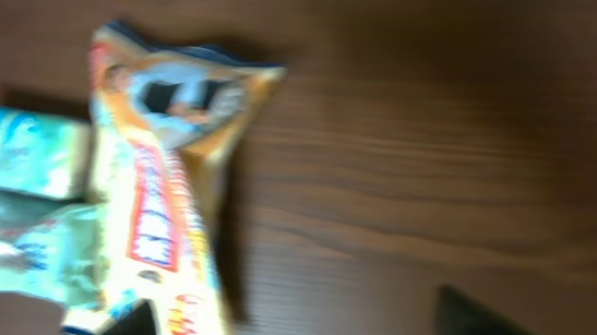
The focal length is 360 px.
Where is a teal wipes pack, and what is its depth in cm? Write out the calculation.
Position in the image: (24, 147)
Edges: (16, 190), (29, 113)
Size in the image = √((29 - 16)² + (190 - 113)²) = 78 px
Real size ≈ 5.3 cm
Distance from the camera = focal length × real size / size in the image = 360 × 5.3 / 78 = 24.5 cm
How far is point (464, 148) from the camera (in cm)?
25.8
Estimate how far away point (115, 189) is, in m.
0.24
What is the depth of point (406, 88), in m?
0.26
